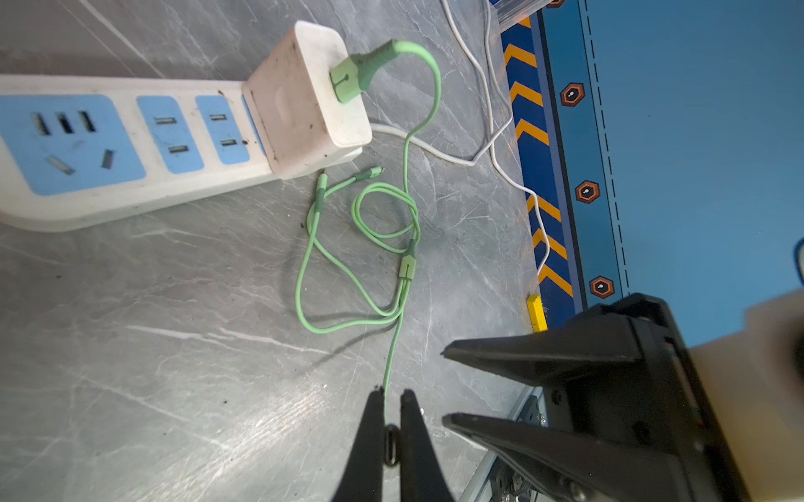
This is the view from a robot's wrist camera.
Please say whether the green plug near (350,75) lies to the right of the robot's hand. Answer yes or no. No
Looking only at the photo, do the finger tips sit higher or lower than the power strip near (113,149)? The finger tips are lower in the photo.
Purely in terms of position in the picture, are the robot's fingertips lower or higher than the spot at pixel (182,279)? The robot's fingertips are lower in the picture.
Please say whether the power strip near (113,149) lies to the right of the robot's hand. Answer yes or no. No
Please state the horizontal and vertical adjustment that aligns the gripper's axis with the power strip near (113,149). Shift 11.7 cm to the left and 6.9 cm up.
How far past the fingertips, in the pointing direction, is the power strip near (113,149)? 6.0 cm in the pointing direction.
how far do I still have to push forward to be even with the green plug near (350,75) 8.7 cm along the approach axis.
